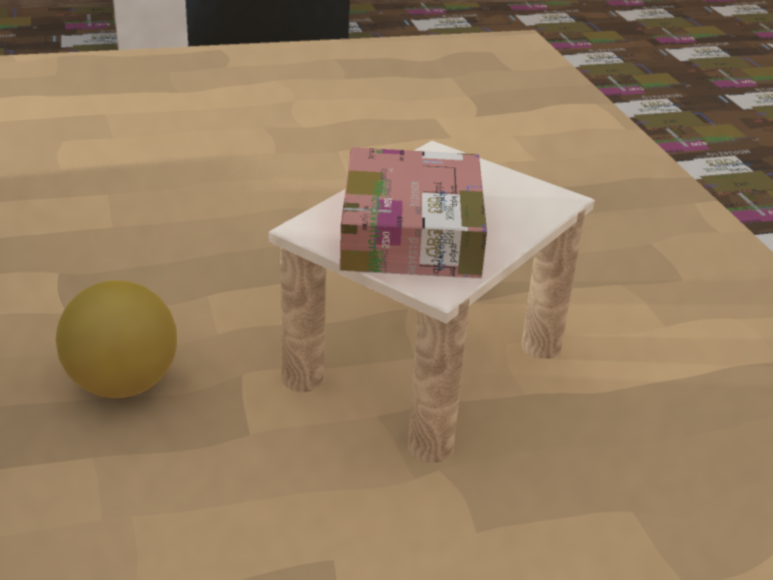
which nearer the spot at pixel (517, 10) vs the box located at (414, 214):
the box located at (414, 214)
range to the ball located at (116, 338):
55.9 centimeters
farther of the spot at pixel (769, 194) and the spot at pixel (304, 234):
the spot at pixel (769, 194)
the spot at pixel (402, 279) depth estimate:
52.6 centimeters
the spot at pixel (333, 83) range from camera:
100.2 centimeters
the spot at pixel (152, 361) depth:
57.2 centimeters
the spot at pixel (274, 271) observed depth:
72.0 centimeters
true distance the box located at (414, 214) to the ball located at (116, 338):
17.5 centimeters
